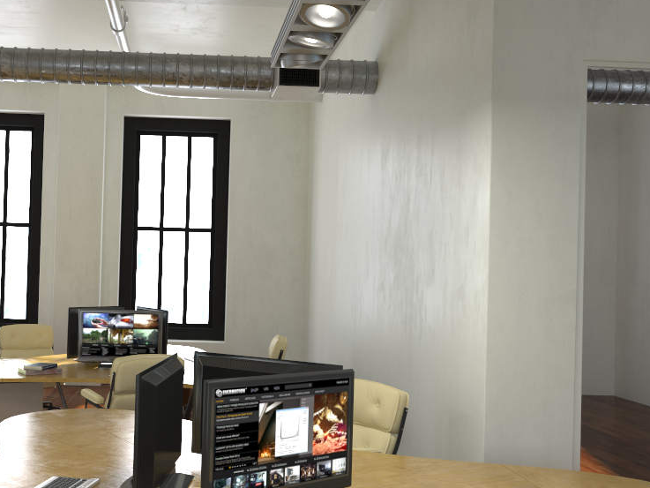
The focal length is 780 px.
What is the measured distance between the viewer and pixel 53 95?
11.1 meters

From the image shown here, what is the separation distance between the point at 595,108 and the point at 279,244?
5183 mm

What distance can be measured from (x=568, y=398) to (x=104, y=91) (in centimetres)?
822

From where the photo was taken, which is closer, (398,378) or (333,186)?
(398,378)

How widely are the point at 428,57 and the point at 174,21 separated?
358cm

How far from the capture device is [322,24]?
12.2 feet

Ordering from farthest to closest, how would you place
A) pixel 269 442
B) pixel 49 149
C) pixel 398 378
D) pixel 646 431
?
1. pixel 49 149
2. pixel 646 431
3. pixel 398 378
4. pixel 269 442

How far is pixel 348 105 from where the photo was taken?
8980 millimetres

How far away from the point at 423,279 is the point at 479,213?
1.15 m

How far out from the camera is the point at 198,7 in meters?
8.12

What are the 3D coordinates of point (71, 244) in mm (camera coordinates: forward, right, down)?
(10811, -3610, 7)

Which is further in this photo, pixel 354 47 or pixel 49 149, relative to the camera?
pixel 49 149

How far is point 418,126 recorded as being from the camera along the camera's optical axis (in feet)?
20.8

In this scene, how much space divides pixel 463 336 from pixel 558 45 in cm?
186

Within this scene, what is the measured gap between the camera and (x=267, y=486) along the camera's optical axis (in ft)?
10.0

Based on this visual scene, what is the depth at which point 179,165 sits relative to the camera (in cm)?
1898

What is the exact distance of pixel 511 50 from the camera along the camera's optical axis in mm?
4919

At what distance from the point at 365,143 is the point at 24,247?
38.5 feet

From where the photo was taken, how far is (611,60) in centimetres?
503

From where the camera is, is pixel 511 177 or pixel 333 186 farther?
pixel 333 186

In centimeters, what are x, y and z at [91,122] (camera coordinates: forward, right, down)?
(1092, -335, -176)

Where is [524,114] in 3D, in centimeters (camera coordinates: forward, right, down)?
(492, 117, -77)

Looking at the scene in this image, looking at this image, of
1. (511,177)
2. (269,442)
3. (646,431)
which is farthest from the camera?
(646,431)
